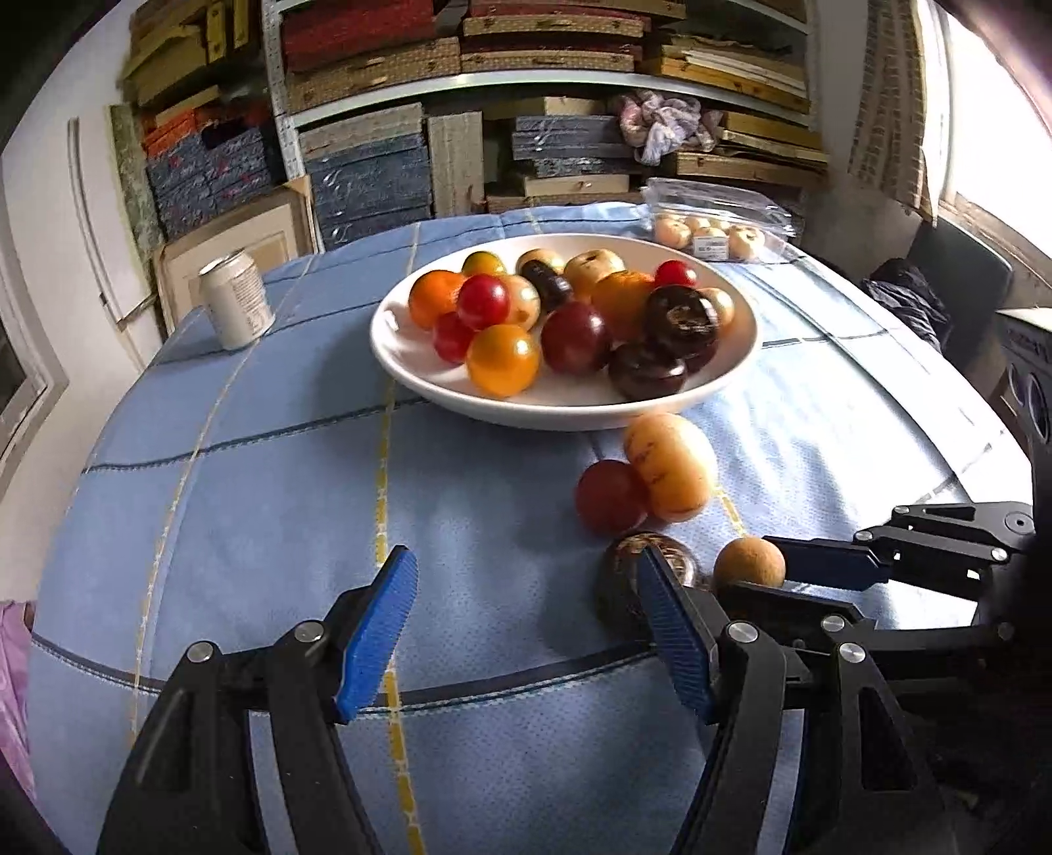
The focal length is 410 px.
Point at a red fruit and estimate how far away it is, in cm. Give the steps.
Location: (484, 304)
Endpoints: (456, 309), (508, 293)
Span in the image = √((508 − 456)² + (309 − 293)²) = 54 px
Physical span ≈ 3.0 cm
Distance from the camera = focal length × physical span ÷ span in the image = 410 × 3.0 ÷ 54 = 22.8 cm
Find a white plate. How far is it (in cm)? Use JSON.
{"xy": [593, 411], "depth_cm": 16.5}
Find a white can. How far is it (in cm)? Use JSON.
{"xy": [231, 283], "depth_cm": 27.3}
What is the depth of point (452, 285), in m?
0.249
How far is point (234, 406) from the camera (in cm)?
25.0
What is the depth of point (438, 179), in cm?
105.8
